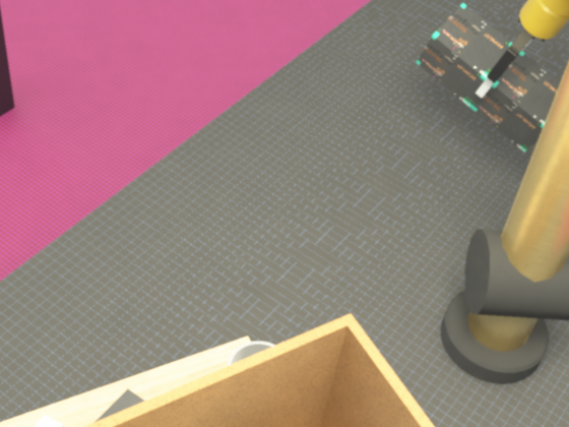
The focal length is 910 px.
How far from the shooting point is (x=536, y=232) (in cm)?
101.4

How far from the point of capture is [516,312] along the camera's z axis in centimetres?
108.6

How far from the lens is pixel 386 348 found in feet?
3.910

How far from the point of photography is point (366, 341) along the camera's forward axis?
0.925 metres

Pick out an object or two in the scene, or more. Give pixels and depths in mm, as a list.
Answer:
- box (469,66): 1244 mm

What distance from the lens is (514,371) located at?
1149 mm

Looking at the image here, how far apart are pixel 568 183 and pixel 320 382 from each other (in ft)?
1.118

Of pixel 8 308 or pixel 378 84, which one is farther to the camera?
pixel 378 84

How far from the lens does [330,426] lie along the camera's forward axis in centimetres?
105.9

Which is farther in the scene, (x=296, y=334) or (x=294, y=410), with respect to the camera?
(x=296, y=334)

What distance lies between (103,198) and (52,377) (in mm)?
1496

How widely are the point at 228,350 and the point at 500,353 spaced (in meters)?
0.348

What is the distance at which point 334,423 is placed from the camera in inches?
41.16

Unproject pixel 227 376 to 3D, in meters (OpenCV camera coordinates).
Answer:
(-0.055, 0.157, 0.880)

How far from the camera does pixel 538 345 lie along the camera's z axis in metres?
1.177

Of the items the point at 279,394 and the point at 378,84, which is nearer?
the point at 279,394

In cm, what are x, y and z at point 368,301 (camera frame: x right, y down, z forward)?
(11.4, 12.0, 124.1)

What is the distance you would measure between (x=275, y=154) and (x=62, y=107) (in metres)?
1.557
